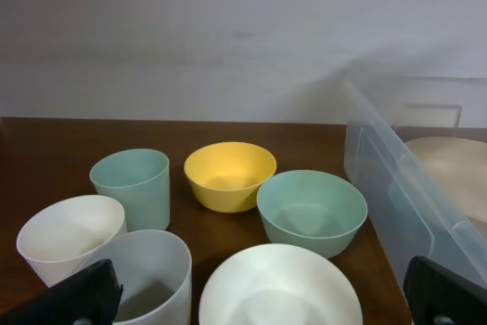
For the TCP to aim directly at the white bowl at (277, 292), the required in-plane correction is 1.2 centimeters right and 15.0 centimeters down.
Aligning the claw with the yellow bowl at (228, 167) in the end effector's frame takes 5.5 centimeters left and 12.4 centimeters down.
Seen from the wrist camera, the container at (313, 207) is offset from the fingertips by 6.1 centimeters right.
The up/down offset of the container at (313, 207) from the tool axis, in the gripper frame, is 14.4 centimeters down.
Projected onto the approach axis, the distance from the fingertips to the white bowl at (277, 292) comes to 12.6 centimeters.
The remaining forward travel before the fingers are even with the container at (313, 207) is 25.6 centimeters.
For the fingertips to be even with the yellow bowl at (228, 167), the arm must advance 33.0 centimeters.
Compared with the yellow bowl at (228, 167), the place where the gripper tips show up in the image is lower.
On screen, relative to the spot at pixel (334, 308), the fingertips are higher.
